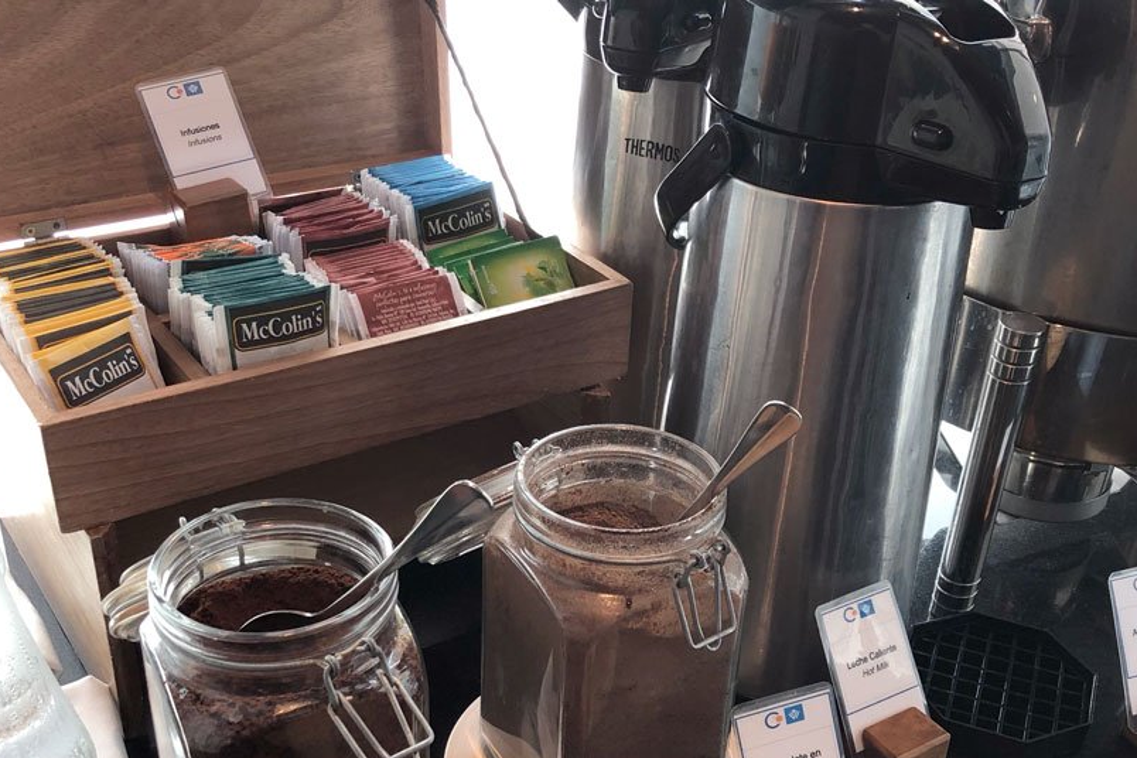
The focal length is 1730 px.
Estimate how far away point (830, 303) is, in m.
0.813
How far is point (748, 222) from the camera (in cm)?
82.0
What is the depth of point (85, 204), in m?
1.048
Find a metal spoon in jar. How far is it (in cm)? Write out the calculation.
Pixel: (403, 552)
Endpoints: (243, 632), (487, 495)
Size in the image = √((487 - 243)² + (632 - 495)²) = 280 px
Real size ≈ 11.6 cm
Distance = focal length · real size / size in the image = 1730 · 11.6 / 280 = 71.7 cm
